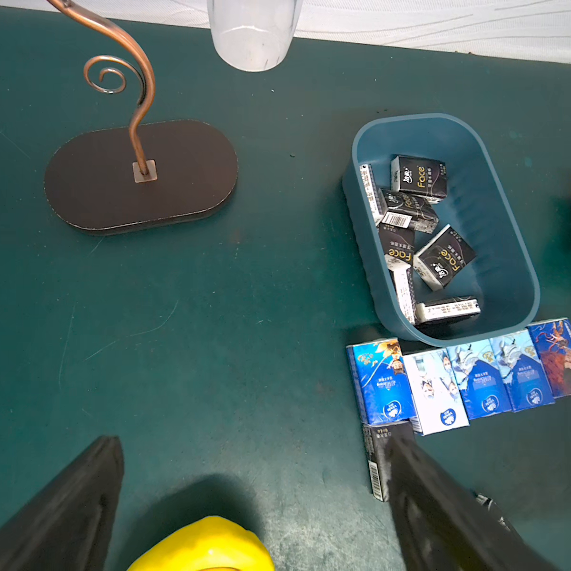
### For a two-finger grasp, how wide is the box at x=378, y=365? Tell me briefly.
About 2.2 in.

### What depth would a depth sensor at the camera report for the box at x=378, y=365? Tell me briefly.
About 12.9 in.

